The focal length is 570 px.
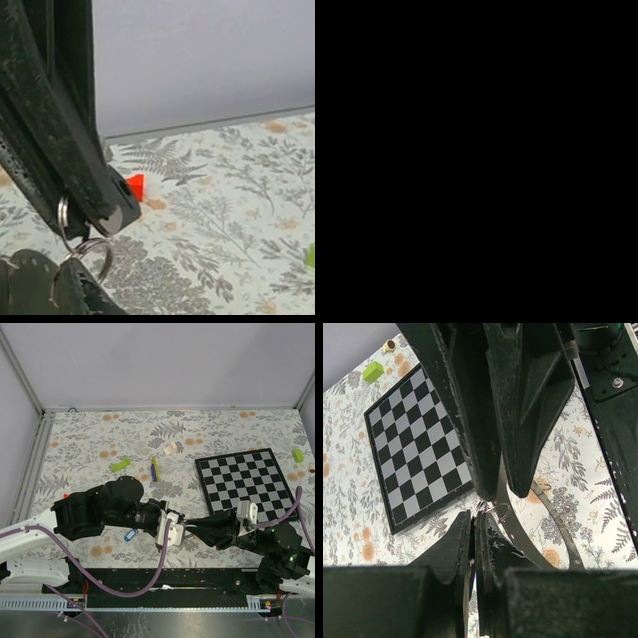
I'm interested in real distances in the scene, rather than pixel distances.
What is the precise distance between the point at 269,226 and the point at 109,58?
349 mm

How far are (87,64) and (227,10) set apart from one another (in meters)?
0.762

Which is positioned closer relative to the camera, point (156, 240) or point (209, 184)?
point (156, 240)

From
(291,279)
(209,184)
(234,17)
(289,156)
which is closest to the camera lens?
(291,279)

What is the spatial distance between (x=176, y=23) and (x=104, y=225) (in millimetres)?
752

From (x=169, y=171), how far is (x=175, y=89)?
0.711 feet

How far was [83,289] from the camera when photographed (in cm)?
11.5

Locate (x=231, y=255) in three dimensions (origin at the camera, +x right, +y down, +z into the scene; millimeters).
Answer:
(75, 103, 617)

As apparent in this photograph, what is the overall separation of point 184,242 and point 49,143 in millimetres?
501

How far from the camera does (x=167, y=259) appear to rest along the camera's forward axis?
1.974 ft

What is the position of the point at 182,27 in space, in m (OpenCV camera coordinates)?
(0.033, -0.191, 0.880)

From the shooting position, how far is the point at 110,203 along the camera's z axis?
0.150 meters

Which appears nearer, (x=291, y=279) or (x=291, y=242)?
(x=291, y=279)

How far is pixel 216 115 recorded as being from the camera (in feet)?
3.252

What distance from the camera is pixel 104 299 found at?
110 millimetres

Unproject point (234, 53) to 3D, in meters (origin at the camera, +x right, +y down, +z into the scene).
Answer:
(0.113, -0.161, 0.942)

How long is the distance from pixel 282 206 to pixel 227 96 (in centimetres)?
31.8

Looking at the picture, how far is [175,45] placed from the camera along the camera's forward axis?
891 mm

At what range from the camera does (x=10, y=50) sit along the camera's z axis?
5.22 inches

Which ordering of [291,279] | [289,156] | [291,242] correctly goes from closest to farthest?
1. [291,279]
2. [291,242]
3. [289,156]

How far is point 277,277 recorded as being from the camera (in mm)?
592

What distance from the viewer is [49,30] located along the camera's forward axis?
154 mm
